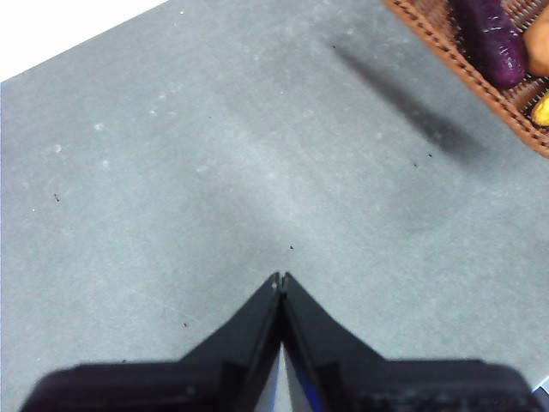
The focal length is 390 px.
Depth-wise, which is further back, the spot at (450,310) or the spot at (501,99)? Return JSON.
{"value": "spot at (450,310)"}

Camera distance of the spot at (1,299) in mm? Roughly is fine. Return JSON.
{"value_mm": 472}

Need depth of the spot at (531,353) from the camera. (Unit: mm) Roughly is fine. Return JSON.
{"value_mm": 387}

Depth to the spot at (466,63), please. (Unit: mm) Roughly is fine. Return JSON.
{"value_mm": 363}

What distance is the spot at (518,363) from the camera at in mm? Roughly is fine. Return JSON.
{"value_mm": 384}

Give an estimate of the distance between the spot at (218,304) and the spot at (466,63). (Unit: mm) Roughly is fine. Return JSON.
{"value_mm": 353}

